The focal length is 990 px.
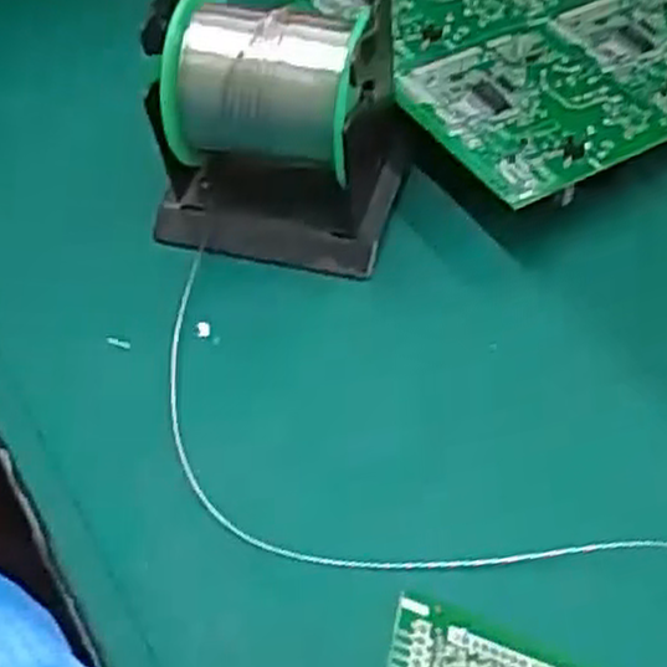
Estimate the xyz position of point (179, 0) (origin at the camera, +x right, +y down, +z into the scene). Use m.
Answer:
(-0.056, -0.122, 0.370)

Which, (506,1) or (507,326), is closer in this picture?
(507,326)

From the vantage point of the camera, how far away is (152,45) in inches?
14.18

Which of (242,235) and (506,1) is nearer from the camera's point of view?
(242,235)

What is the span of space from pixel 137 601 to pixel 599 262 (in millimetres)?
205

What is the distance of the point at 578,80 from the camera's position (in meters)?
0.432

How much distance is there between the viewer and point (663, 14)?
0.469m

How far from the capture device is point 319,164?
15.08 inches

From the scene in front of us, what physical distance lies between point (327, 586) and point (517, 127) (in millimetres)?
206

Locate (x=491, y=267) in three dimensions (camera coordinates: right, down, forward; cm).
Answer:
(6.1, -2.5, 38.1)

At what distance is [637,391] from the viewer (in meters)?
0.349

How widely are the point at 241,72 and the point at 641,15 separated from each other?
0.211 metres

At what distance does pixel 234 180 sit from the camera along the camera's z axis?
403 millimetres

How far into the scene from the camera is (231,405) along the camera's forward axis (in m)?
0.359

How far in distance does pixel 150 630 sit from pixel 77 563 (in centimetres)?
3.5

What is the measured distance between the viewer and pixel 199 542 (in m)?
0.326

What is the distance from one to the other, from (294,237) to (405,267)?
4.7 cm

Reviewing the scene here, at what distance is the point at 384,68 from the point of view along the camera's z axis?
16.32 inches

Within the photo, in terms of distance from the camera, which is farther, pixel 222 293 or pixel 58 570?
pixel 222 293

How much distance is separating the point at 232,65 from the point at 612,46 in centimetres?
18.5

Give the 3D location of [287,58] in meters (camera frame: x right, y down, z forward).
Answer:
(-0.017, -0.103, 0.378)

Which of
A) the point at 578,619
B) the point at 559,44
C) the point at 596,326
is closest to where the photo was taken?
the point at 578,619

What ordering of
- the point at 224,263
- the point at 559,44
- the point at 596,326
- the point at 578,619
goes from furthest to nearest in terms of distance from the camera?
the point at 559,44 → the point at 224,263 → the point at 596,326 → the point at 578,619
